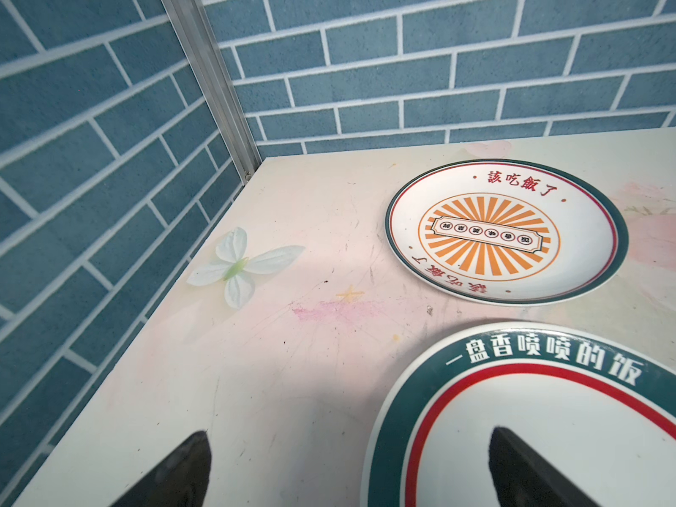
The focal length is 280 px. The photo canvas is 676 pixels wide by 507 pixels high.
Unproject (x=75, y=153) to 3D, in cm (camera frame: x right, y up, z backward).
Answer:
(-24.2, 8.6, -28.1)

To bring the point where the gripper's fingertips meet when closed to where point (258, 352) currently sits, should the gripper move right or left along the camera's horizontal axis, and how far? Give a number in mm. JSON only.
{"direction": "left", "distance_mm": 63}

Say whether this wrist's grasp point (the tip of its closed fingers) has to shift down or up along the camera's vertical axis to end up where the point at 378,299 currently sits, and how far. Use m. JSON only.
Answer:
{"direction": "up", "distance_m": 0.022}

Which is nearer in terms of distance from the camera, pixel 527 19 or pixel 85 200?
pixel 85 200

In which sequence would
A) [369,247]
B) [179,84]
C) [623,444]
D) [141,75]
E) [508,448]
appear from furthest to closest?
1. [179,84]
2. [141,75]
3. [369,247]
4. [623,444]
5. [508,448]

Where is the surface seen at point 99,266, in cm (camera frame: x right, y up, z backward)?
(-23.7, -1.3, -29.3)

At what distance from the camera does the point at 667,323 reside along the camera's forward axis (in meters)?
0.172

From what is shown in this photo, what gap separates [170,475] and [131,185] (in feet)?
1.111

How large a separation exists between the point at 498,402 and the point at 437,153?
295 millimetres

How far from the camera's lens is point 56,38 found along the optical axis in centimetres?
27.3

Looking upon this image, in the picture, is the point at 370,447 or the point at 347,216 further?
the point at 347,216

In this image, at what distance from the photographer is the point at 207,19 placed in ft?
1.300

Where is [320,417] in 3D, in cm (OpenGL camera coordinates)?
(-1.1, -9.7, -17.3)

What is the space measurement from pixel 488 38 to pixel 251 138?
350 mm

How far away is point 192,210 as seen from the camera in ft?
1.327

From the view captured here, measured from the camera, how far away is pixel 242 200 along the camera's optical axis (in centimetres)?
39.4

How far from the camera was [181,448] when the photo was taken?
171 millimetres

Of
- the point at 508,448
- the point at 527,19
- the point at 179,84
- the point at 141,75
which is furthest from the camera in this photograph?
the point at 179,84

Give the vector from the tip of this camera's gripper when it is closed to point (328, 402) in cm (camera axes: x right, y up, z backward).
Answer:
(-0.9, -3.3, -8.9)

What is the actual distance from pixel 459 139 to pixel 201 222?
1.246ft

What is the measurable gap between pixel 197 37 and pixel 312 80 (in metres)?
0.152

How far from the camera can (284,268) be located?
10.96 inches

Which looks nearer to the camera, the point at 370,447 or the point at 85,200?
the point at 370,447

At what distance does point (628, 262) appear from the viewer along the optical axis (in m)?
0.209

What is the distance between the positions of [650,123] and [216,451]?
548 millimetres

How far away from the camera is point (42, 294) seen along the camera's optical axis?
25.0 centimetres

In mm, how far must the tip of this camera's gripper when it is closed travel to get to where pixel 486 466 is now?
102
